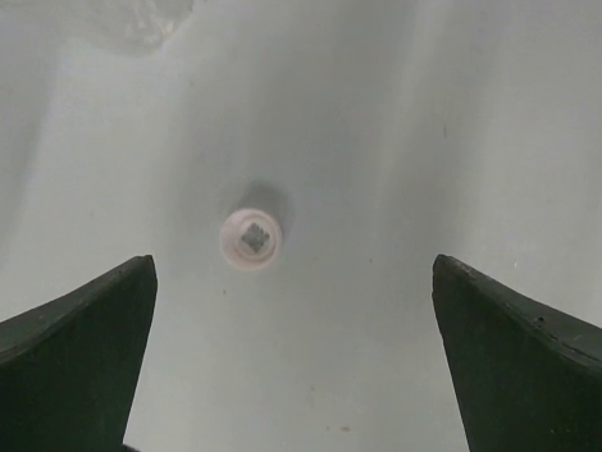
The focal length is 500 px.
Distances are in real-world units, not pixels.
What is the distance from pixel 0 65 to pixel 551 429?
1.075 ft

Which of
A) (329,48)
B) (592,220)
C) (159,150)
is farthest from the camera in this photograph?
(159,150)

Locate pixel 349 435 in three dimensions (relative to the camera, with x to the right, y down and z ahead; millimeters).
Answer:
(24, 104, 250)

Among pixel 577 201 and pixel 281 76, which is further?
pixel 281 76

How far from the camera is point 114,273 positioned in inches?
5.02

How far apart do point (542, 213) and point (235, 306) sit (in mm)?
155

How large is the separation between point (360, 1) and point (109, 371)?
20.6 centimetres

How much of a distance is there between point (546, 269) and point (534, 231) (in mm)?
18

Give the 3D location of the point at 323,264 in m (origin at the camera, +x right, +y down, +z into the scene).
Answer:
(0.011, 0.019, 0.250)

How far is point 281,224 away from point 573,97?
0.148 meters

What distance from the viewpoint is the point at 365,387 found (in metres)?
0.248

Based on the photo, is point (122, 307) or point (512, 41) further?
point (512, 41)

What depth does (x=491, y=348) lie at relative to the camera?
4.14 inches

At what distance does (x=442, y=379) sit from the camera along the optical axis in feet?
0.786

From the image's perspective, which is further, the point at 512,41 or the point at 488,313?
the point at 512,41

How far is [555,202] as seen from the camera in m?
0.226

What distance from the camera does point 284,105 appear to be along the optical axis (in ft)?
0.828

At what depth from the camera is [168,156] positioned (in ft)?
0.877

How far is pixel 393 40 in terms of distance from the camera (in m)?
0.240

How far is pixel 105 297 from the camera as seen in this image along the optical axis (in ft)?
0.367

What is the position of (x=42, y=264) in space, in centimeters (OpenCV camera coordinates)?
(-14.9, 2.2, 28.6)

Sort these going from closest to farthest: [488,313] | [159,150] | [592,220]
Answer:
[488,313] → [592,220] → [159,150]

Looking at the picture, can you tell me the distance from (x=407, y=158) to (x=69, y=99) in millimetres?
191
